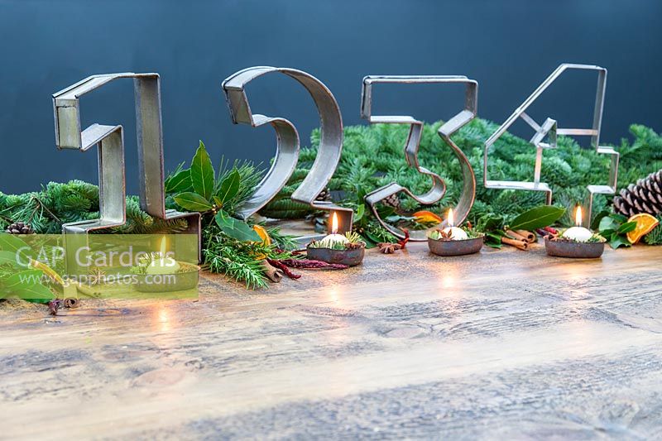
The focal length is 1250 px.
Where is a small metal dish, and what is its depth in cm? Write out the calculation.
Location: (574, 249)
Edge pixels: (544, 246), (604, 250)
Apparent size = √((604 − 544)² + (250 − 246)²) = 60 px
Real size ≈ 8.4 cm
Depth = focal length × real size / apparent size = 1250 × 8.4 / 60 = 175.0 cm
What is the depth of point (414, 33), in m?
2.495
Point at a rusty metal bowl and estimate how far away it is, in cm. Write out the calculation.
Location: (338, 256)
Edge pixels: (306, 252), (362, 256)
Apparent size = √((362 − 306)² + (256 − 252)²) = 56 px
Real size ≈ 7.6 cm
Depth = focal length × real size / apparent size = 1250 × 7.6 / 56 = 169.6 cm
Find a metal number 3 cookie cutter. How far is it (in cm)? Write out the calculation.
Location: (415, 145)
Edge pixels: (420, 75), (425, 239)
Apparent size = √((425 − 420)² + (239 − 75)²) = 164 px
Real size ≈ 24.6 cm
Depth = focal length × real size / apparent size = 1250 × 24.6 / 164 = 187.5 cm
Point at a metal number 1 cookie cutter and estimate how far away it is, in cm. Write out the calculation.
Location: (116, 151)
Edge pixels: (91, 77), (199, 254)
Apparent size = √((199 − 91)² + (254 − 77)²) = 207 px
Real size ≈ 26.4 cm
Depth = focal length × real size / apparent size = 1250 × 26.4 / 207 = 159.4 cm
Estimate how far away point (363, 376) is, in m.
1.288
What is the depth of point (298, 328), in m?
1.415
